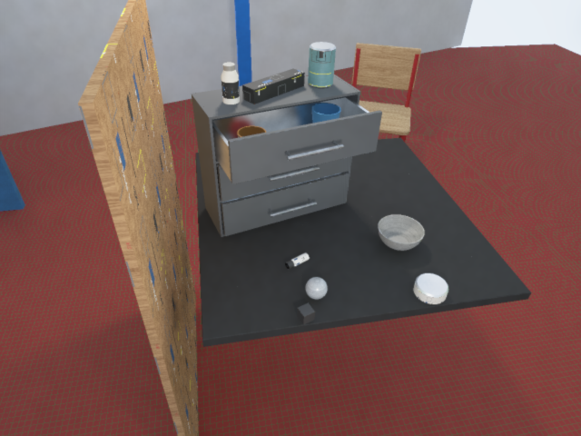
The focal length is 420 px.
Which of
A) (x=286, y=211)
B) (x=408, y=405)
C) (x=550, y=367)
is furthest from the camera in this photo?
(x=550, y=367)

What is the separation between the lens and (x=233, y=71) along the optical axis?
1077 millimetres

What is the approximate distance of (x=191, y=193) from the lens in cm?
287.2

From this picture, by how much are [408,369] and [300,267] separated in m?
0.98

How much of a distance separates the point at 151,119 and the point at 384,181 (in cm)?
83.6

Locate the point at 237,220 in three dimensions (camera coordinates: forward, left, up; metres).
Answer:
(1.268, 0.159, -0.007)

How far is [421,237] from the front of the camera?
122.6 cm

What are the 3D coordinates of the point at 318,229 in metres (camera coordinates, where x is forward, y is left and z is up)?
(1.334, -0.087, -0.036)

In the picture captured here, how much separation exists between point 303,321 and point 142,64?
31.19 inches

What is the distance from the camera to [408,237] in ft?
4.27

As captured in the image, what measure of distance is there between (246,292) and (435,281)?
50.0 centimetres

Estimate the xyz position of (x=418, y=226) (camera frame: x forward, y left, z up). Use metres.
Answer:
(1.282, -0.386, -0.026)

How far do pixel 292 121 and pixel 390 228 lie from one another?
446mm

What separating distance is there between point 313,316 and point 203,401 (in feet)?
3.09

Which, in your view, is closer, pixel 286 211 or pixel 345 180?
pixel 286 211

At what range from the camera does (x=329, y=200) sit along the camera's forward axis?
139.2cm

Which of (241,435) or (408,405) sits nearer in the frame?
(241,435)

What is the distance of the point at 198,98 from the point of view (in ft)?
3.75

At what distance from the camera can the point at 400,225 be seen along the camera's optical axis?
131.7cm

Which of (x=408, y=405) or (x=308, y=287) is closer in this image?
(x=308, y=287)

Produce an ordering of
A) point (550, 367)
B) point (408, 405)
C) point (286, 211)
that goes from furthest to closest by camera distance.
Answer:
point (550, 367)
point (408, 405)
point (286, 211)

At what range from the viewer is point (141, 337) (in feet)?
6.43

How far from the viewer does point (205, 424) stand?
1.65 meters
